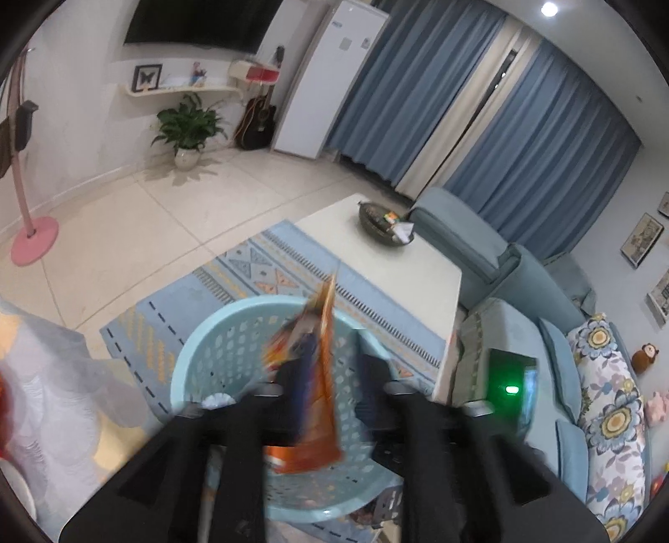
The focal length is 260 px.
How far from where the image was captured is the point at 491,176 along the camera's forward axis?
1988mm

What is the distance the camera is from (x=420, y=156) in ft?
7.184

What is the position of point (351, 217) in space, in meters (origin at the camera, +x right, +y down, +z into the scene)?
(0.072, -0.251, 1.075)

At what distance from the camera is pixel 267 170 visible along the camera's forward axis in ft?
6.325

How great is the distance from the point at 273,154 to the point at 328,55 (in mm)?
1083

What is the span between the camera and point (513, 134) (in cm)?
167.5

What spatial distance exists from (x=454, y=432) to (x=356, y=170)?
288.5 cm

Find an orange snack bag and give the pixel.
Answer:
[317, 375]

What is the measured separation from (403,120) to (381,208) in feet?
5.231

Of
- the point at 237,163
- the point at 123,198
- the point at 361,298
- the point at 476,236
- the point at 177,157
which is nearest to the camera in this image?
the point at 361,298

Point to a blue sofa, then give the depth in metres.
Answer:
(543,318), 1.181 metres

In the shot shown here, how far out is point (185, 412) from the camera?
0.062 metres

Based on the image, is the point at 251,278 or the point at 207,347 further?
the point at 251,278

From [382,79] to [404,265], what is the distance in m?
2.100

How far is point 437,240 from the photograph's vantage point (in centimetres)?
151.1

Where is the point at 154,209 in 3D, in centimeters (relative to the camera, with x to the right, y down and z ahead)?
(-101.3, -37.4, 114.5)

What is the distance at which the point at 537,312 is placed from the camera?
3.928 ft

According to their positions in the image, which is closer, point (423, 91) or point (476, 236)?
point (476, 236)

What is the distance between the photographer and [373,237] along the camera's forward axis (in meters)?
1.013
